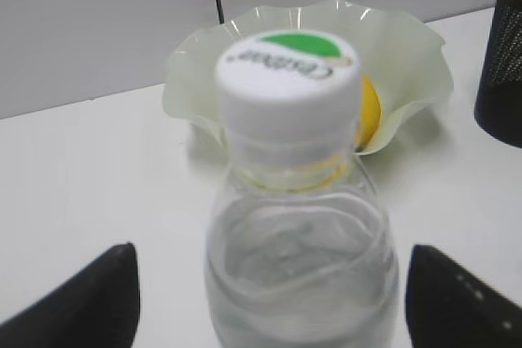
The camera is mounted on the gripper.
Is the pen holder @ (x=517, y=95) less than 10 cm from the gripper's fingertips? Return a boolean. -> false
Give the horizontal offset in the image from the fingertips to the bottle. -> For the bottle: 0.8 cm right.
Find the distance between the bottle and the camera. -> About 11.2 cm.
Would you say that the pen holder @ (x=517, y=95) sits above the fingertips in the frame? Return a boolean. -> True.
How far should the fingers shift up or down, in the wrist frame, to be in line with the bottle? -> Estimate: 1.0 cm up.
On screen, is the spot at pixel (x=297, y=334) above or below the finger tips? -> In the 2D image, the spot at pixel (x=297, y=334) is below the finger tips.
